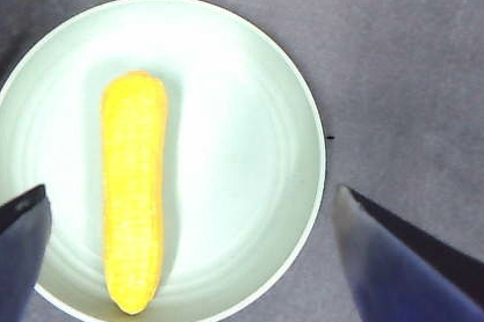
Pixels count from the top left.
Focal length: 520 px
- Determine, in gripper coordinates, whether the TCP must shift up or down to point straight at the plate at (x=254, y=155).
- down
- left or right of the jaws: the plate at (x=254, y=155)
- right
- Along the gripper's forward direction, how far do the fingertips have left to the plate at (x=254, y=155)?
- approximately 0.18 metres
